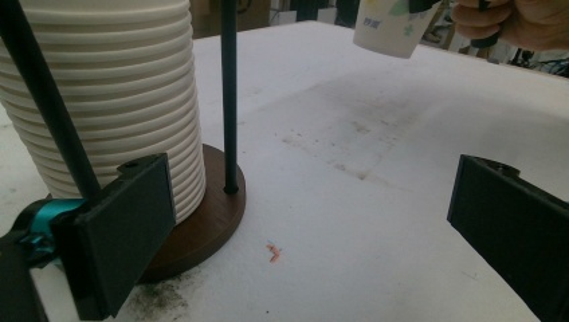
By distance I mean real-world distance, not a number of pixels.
the spot at pixel (176,152) → the spot at pixel (163,116) length:
19 millimeters
the spot at pixel (252,74) → the black holder rod at pixel (228,94) length:
240 millimeters
the spot at pixel (322,19) → the spot at pixel (224,223) length:
2521 millimeters
the spot at pixel (248,145) → the spot at pixel (82,188) length:
149 millimeters
camera depth of the black holder rod at pixel (228,94):
134 millimeters
proximity winner the spot at pixel (322,19) vs the spot at pixel (176,152):
The spot at pixel (176,152)
